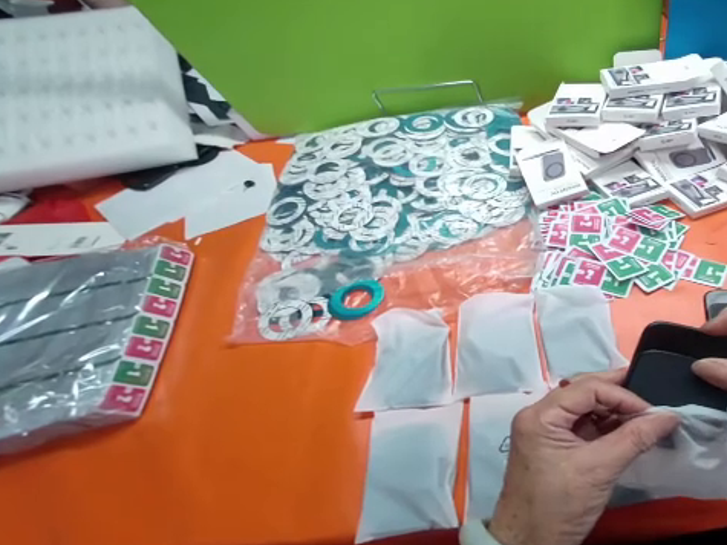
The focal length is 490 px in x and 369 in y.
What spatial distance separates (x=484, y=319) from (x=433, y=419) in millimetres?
113

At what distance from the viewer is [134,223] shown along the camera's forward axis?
80.5 centimetres

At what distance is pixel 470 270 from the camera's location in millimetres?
516

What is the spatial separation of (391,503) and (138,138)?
0.703 metres

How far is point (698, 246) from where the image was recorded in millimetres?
423

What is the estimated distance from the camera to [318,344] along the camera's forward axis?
1.782ft

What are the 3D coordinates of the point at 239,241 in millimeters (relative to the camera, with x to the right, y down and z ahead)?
(-139, -54, 695)

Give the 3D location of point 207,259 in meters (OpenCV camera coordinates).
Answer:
(-0.171, -0.026, 0.698)

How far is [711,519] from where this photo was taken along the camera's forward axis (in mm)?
324

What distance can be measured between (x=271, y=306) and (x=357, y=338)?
4.59 inches

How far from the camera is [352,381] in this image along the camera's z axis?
0.499 m

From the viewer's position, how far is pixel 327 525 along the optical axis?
0.426 m

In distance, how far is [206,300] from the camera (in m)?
0.648

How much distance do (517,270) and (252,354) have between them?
10.92 inches

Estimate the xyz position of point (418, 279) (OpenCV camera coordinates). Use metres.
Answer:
(0.057, 0.011, 0.541)

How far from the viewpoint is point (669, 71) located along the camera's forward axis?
455 mm
